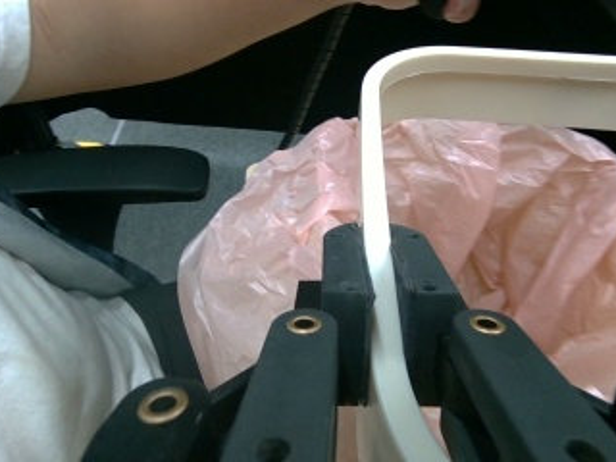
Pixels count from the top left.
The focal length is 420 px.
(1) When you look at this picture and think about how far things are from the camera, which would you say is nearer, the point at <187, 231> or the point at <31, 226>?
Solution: The point at <31, 226>
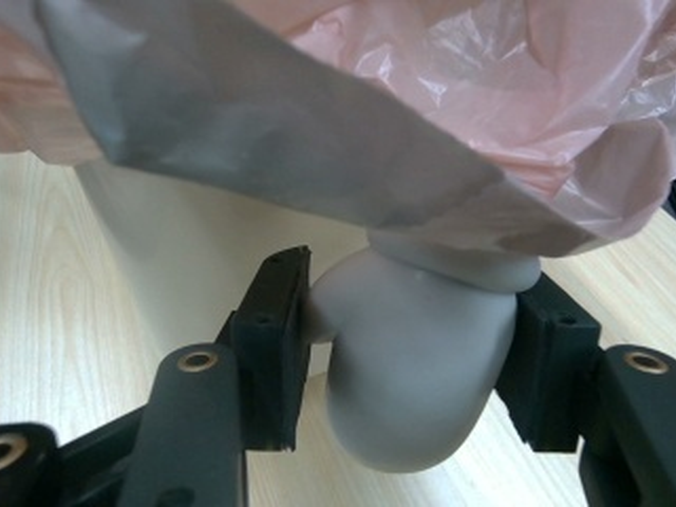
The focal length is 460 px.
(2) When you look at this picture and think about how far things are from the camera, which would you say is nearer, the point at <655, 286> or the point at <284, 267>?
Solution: The point at <284, 267>
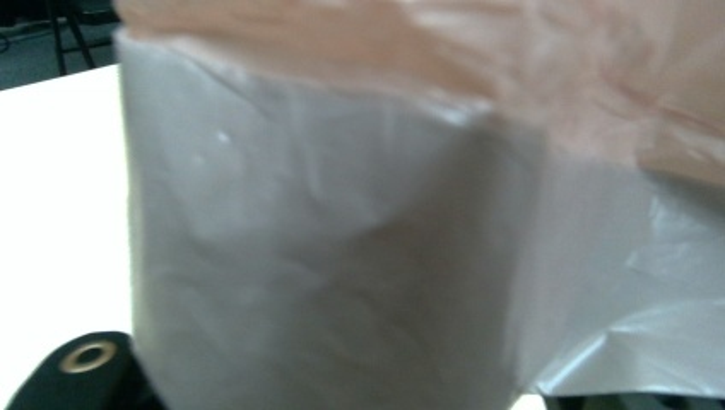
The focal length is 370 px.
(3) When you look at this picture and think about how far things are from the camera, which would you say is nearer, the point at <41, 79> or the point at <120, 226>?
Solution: The point at <120, 226>
